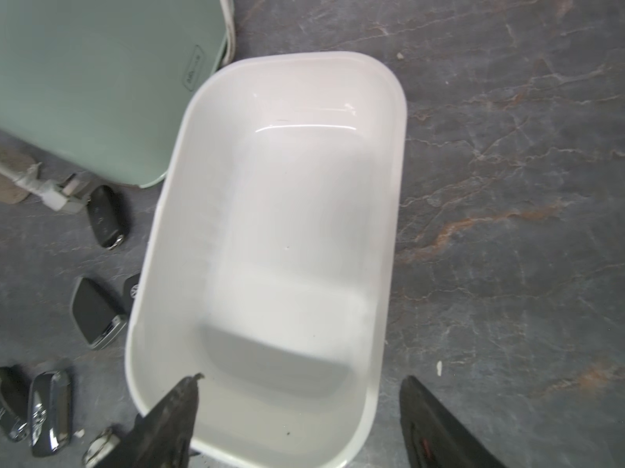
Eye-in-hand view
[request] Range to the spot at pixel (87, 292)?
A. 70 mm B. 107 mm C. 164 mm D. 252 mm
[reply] D
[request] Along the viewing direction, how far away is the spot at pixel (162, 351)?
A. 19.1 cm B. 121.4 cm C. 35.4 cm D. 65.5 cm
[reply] A
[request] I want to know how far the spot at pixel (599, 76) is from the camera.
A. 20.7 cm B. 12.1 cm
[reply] A
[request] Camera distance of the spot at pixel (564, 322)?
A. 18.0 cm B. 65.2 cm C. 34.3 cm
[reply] A
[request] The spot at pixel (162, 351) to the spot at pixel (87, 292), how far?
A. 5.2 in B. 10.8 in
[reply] A
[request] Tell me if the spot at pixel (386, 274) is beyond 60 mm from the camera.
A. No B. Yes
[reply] B
